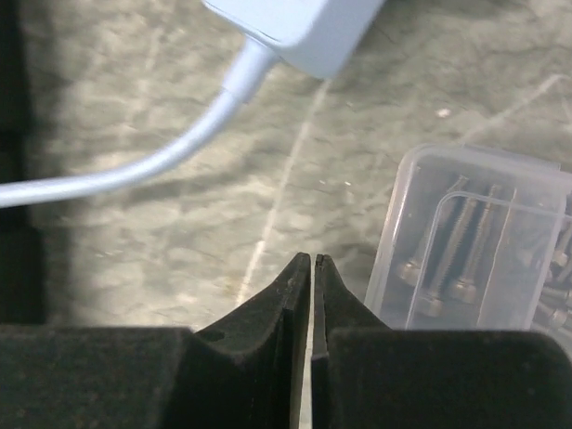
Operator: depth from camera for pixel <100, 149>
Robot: 7.4 in.
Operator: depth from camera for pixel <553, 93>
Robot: 5.8 in.
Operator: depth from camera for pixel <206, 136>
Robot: 5.0 in.
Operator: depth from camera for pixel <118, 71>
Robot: 7.2 in.
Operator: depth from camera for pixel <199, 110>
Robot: 7.0 in.
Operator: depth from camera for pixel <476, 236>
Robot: 6.2 in.
